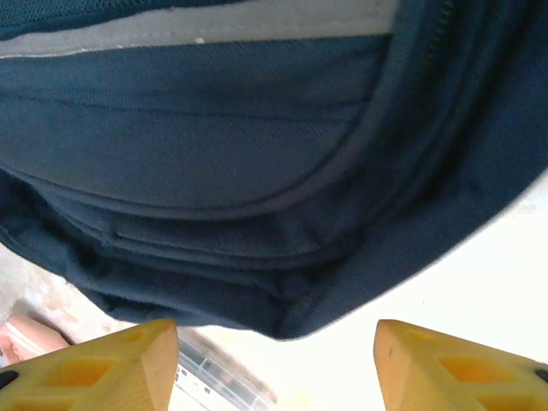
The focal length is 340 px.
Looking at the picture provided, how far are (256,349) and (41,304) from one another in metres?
0.289

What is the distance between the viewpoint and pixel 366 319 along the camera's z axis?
0.606 feet

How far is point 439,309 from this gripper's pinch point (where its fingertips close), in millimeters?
107

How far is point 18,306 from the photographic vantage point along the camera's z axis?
16.25 inches

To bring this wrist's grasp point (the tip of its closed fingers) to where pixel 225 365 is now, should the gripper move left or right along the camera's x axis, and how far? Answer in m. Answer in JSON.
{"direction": "left", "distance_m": 0.037}

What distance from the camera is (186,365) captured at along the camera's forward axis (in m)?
0.251

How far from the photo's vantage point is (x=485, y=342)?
158 millimetres

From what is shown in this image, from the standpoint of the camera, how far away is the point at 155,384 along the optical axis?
3.04 inches

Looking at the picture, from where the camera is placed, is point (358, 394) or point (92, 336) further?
point (92, 336)

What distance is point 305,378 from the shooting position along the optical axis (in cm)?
22.2

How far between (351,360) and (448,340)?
0.451 feet

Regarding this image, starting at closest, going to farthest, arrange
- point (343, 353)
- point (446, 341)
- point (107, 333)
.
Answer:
1. point (446, 341)
2. point (343, 353)
3. point (107, 333)

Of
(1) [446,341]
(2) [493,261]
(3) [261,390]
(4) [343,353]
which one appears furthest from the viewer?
(3) [261,390]

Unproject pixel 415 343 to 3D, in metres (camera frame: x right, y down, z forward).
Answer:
(0.032, 0.030, 0.075)

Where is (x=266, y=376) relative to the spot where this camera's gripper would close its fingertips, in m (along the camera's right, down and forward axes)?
(-0.006, 0.084, 0.146)

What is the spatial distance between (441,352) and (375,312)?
11.4 centimetres

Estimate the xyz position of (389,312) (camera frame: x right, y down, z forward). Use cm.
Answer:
(6.1, 5.5, 17.7)

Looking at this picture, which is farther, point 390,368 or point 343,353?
point 343,353

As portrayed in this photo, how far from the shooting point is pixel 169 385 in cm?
8.8

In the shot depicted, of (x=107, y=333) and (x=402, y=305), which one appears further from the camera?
(x=107, y=333)

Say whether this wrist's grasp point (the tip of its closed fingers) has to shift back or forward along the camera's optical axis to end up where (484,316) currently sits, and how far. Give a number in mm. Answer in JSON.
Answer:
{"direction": "forward", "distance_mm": 61}

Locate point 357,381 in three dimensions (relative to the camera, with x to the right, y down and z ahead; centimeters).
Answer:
(5.0, 10.4, 20.3)

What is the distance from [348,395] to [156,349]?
17.3 cm

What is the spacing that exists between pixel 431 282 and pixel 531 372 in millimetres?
102

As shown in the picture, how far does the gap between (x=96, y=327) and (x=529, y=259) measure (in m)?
0.359

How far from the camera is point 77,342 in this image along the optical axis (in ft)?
1.204

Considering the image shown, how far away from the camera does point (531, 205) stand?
13.2 cm
